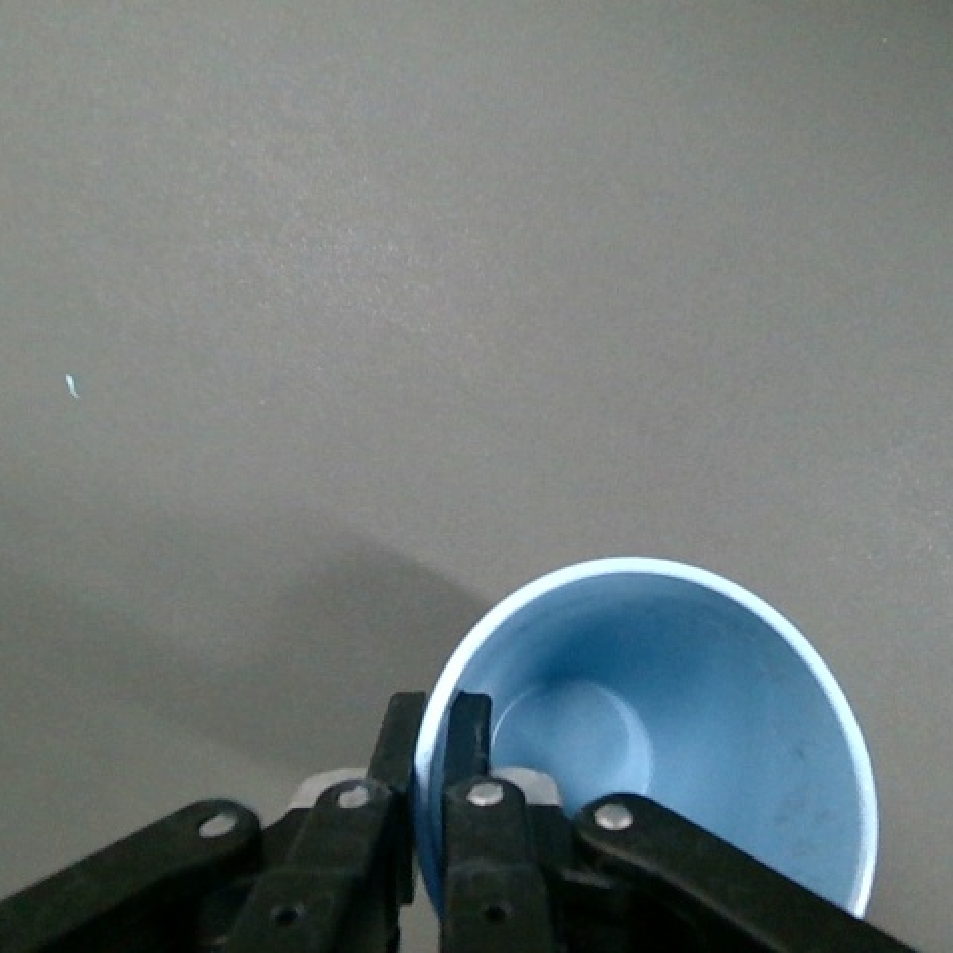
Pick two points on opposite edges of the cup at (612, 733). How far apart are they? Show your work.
Real size: about 8.0 cm
Edge pixels: (420, 730), (860, 738)
Size in pixels = sqrt((860 - 420)^2 + (738 - 730)^2) = 440 px
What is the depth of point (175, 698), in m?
0.26
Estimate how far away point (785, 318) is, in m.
0.26
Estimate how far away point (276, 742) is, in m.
0.26
